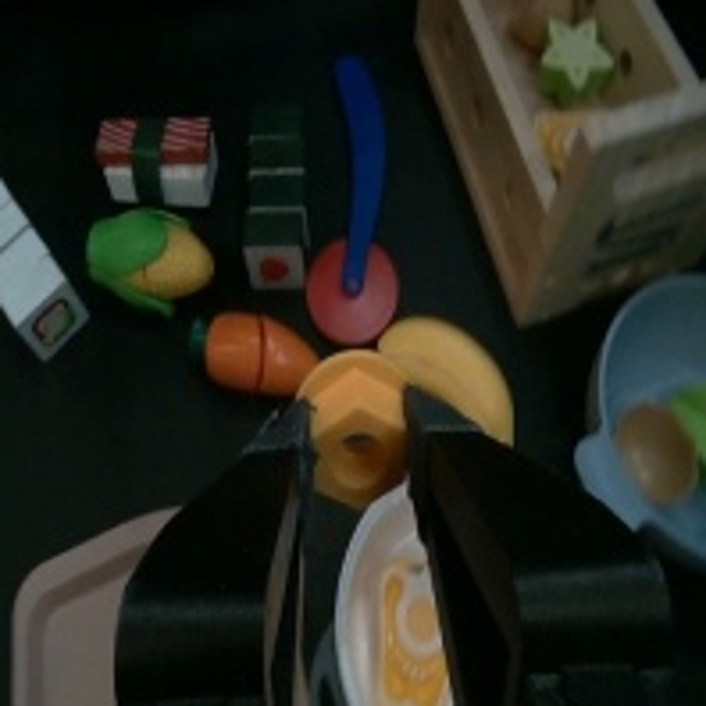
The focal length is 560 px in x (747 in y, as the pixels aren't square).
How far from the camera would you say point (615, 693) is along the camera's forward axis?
0.07m

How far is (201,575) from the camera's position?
7.7 cm

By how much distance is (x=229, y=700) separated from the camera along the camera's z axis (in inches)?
2.78

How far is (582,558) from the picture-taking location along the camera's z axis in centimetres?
7.7

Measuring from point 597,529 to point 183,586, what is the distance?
5.9 cm

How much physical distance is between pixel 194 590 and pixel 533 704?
45mm

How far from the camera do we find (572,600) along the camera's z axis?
0.07m

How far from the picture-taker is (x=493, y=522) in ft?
0.28

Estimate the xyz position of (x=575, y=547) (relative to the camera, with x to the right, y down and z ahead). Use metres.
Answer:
(0.031, 0.020, 0.079)

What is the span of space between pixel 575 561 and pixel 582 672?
0.01 m

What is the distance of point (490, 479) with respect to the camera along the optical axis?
0.10 metres

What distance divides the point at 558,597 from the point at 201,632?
0.151 ft

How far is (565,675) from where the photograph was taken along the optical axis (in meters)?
0.07

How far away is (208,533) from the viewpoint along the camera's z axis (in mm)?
86

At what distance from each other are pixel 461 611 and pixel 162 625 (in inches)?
2.46

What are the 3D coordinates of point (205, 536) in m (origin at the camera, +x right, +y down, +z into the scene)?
(-0.023, 0.021, 0.084)

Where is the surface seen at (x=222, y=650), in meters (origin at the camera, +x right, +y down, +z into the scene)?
(-0.017, 0.028, 0.070)

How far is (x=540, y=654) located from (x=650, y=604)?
0.01 metres
